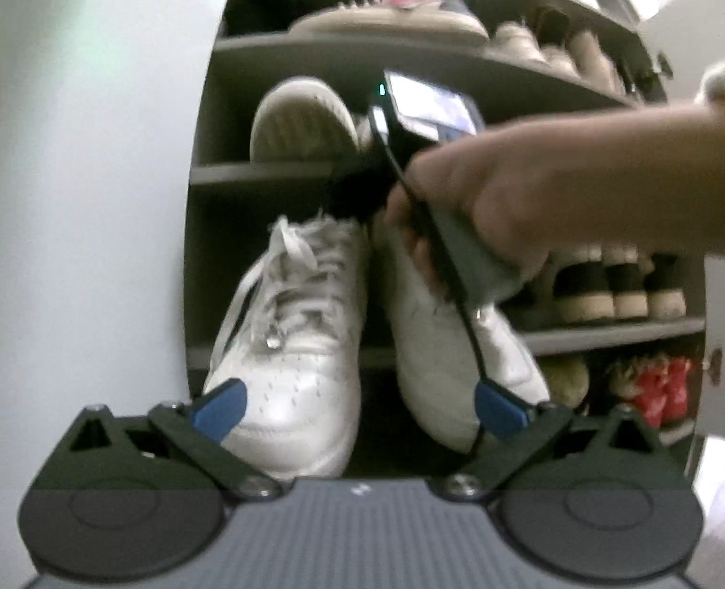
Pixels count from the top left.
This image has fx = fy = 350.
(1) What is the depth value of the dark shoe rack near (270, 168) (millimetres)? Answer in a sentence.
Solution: The dark shoe rack near (270, 168) sits 319 millimetres from the camera.
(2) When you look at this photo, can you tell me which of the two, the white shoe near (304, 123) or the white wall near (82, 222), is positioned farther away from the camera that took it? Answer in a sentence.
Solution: Of the white shoe near (304, 123) and the white wall near (82, 222), the one sitting further away is the white shoe.
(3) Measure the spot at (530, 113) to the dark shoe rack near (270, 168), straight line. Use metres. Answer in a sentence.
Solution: The real-world distance between the spot at (530, 113) and the dark shoe rack near (270, 168) is approximately 0.450 metres.
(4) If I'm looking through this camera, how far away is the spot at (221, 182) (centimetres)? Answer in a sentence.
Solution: The distance from the camera to the spot at (221, 182) is 31.8 centimetres.
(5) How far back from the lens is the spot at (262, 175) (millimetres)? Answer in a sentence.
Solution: In camera coordinates, the spot at (262, 175) has a depth of 320 millimetres.
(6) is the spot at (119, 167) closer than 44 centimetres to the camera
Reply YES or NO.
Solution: YES
